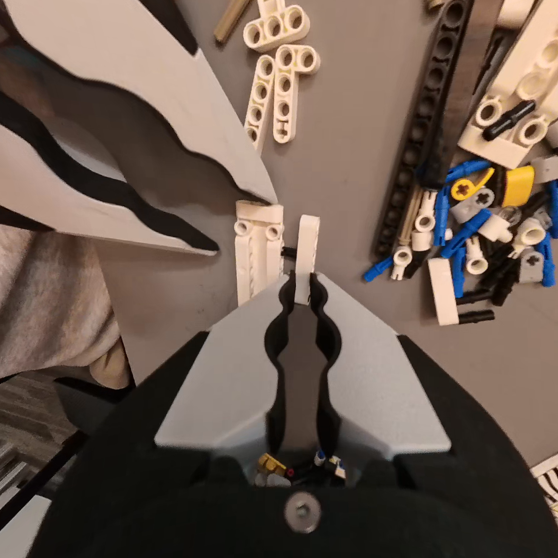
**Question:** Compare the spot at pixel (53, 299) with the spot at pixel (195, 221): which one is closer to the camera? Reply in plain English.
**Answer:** The nearer to the camera, of the spot at pixel (53, 299) and the spot at pixel (195, 221), is the spot at pixel (195, 221).

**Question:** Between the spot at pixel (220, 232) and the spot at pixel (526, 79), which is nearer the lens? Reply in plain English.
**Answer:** Weighing the spot at pixel (526, 79) against the spot at pixel (220, 232) for camera distance, the nearer is the spot at pixel (526, 79).

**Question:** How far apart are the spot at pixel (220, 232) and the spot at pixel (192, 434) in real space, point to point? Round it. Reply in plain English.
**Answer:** Measured point to point, the spot at pixel (220, 232) and the spot at pixel (192, 434) are 0.12 m apart.

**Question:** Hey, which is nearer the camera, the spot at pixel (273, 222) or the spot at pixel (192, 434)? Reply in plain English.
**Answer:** Checking the spot at pixel (273, 222) against the spot at pixel (192, 434), the one with less depth is the spot at pixel (192, 434).

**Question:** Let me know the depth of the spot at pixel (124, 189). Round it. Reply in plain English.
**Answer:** The picture puts the spot at pixel (124, 189) at a depth of 0.13 m.

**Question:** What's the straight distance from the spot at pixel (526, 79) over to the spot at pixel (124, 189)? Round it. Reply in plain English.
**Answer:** Straight-line distance, the spot at pixel (526, 79) to the spot at pixel (124, 189): 0.14 m.

